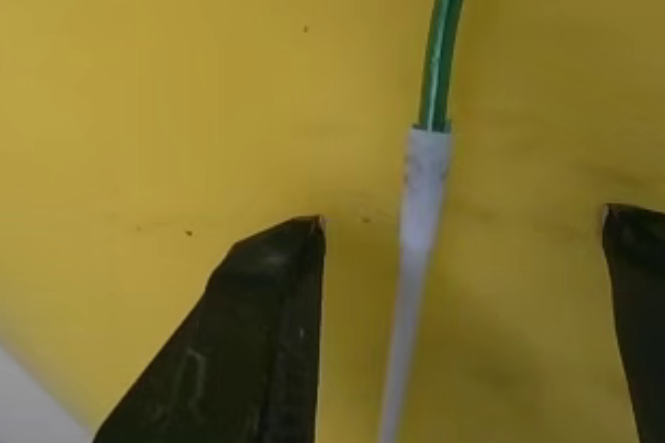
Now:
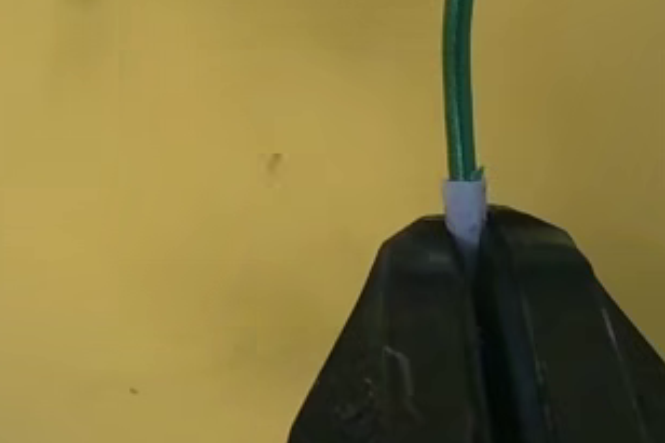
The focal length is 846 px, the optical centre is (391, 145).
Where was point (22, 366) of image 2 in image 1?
[53, 177]
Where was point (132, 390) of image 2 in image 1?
[184, 221]
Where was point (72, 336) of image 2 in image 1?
[117, 147]
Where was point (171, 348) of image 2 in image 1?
[237, 177]
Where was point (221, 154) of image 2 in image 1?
out of view
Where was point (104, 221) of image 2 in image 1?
[171, 10]
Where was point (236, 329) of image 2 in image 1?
[320, 163]
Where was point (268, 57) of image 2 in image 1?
out of view
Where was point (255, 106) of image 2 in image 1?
out of view
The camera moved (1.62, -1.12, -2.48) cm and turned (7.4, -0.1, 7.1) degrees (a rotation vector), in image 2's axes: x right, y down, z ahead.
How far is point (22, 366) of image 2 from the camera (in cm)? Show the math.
Same point in image 1: (53, 177)
Lens distortion: small
Corrected for the turn = (53, 177) rotated by (-7.4, 0.1, -7.1) degrees = (63, 330)
Shift in x = 63 - 22 = 41 px
Pixels from centre = 63 - 391 = -328 px
Depth = (focal length * move right - pixels from centre * move ahead) / shift = (846 * 1.62 - (-328) * (-2.48)) / 41 = (1370.52 - 813.44) / 41 = 557.08 / 41 = 13.6 cm
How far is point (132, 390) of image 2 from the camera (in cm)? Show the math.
Same point in image 1: (184, 221)
Lens distortion: small
Corrected for the turn = (184, 221) rotated by (-7.4, 0.1, -7.1) degrees = (199, 358)
Shift in x = 199 - 132 = 67 px
Pixels from centre = 199 - 391 = -192 px
Depth = (focal length * move right - pixels from centre * move ahead) / shift = (846 * 1.62 - (-192) * (-2.48)) / 67 = (1370.52 - 476.16) / 67 = 894.36 / 67 = 13.3 cm
